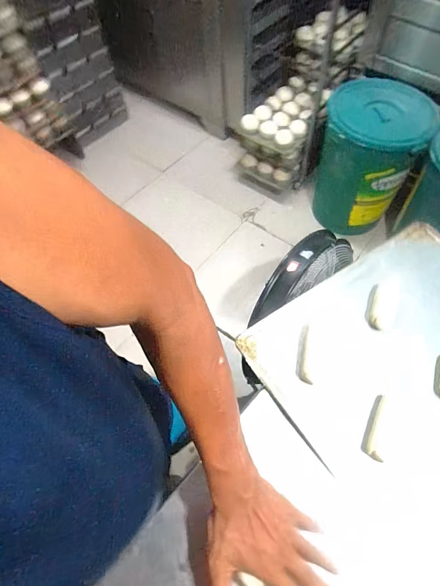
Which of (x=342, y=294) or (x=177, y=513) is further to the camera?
(x=342, y=294)

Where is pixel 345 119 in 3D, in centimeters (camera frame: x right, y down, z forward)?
(48.4, -65.5, 125.4)

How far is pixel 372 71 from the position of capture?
1412mm

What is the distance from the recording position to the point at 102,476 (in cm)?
30.4

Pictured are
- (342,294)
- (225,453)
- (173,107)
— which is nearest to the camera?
(225,453)

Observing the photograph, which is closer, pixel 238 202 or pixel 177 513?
pixel 177 513

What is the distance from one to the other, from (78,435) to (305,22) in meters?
1.846

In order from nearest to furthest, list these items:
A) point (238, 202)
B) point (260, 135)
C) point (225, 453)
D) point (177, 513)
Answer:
1. point (225, 453)
2. point (177, 513)
3. point (260, 135)
4. point (238, 202)

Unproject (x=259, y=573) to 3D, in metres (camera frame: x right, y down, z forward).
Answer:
(0.042, 0.299, 0.317)

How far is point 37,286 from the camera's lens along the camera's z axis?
0.569 feet

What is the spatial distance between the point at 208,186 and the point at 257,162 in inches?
12.04

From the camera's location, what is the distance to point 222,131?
1978 mm

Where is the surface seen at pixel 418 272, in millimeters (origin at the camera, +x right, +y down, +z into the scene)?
(356, -35, 551)

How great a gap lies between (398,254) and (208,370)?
45.9 centimetres

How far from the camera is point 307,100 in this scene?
1.656 meters

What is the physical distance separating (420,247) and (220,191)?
53.98 inches

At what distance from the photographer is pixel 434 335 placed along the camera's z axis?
0.498m

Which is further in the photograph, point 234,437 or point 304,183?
point 304,183

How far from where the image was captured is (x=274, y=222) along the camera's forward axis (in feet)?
5.583

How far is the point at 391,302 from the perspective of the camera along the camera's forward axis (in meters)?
0.528

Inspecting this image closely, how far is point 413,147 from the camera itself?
1.166 meters

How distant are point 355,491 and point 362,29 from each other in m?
1.732

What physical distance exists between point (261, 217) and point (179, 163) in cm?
58.1
